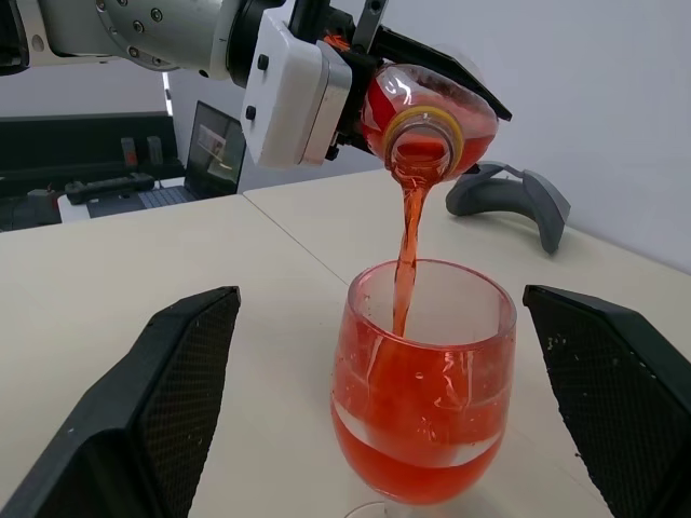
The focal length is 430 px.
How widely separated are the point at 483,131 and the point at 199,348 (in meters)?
0.14

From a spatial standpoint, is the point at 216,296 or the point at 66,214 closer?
the point at 216,296

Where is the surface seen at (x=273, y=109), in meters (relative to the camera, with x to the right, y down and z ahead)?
(-0.024, -0.055, 0.157)

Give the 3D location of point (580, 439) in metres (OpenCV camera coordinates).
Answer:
(0.047, 0.035, 0.081)

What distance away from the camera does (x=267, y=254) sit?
1.703 ft

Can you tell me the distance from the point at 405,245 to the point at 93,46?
194 mm

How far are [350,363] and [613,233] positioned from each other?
590mm

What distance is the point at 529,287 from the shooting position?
102 millimetres

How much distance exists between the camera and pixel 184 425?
0.07 m

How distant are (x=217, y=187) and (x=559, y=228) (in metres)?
0.68

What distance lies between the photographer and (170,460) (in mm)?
63

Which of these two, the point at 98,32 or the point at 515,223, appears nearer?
the point at 98,32

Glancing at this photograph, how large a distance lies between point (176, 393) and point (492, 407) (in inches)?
4.71

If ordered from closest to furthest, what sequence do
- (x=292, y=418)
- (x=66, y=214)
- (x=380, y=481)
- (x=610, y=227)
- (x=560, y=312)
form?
(x=560, y=312) → (x=380, y=481) → (x=292, y=418) → (x=610, y=227) → (x=66, y=214)

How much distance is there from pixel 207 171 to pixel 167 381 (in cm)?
95.2

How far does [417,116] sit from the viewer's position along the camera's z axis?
0.15m

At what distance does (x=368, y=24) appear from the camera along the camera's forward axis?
0.568 feet

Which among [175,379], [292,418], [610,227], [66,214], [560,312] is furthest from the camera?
[66,214]

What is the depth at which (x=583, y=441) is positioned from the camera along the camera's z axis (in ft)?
0.26

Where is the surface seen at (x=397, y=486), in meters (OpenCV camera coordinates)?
(0.021, 0.083, 0.153)

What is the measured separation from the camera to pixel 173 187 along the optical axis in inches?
39.96

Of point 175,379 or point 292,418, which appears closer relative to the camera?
point 175,379

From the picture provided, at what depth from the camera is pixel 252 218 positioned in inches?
23.86
